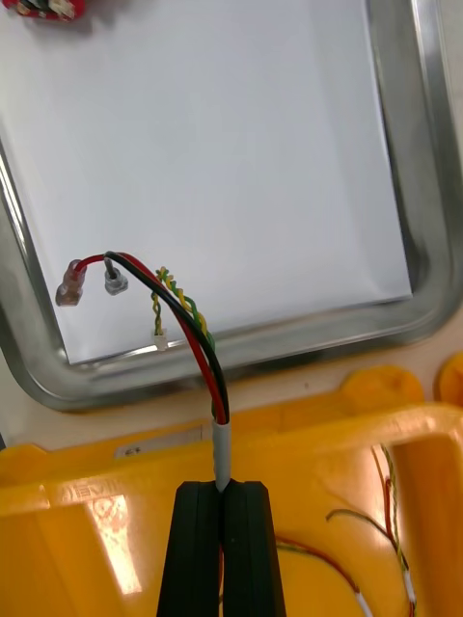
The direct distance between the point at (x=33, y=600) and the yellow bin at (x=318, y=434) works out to 24.6 centimeters.
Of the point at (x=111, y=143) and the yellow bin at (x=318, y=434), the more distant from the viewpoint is the point at (x=111, y=143).
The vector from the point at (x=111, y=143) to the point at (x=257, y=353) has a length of 14.5 centimeters.
